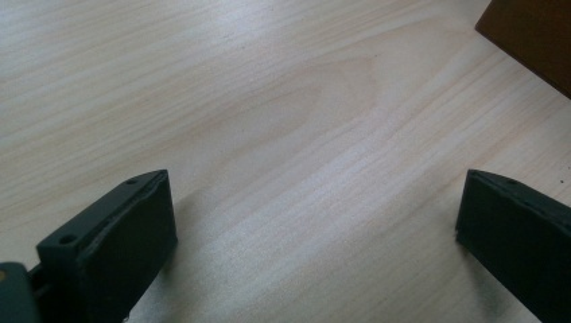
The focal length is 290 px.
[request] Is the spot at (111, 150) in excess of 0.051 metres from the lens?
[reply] Yep
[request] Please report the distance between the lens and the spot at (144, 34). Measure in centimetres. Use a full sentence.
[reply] The camera is separated from the spot at (144, 34) by 14.3 centimetres.
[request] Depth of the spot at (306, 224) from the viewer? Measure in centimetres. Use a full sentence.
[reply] The spot at (306, 224) sits 10.1 centimetres from the camera.
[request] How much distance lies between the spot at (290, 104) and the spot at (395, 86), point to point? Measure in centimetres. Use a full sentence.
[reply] A straight line from the spot at (290, 104) to the spot at (395, 86) would be 4.7 centimetres long.
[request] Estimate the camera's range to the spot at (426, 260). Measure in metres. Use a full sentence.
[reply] From where the picture was taken, the spot at (426, 260) is about 0.095 metres away.
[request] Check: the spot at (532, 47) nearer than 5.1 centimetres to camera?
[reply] Nope
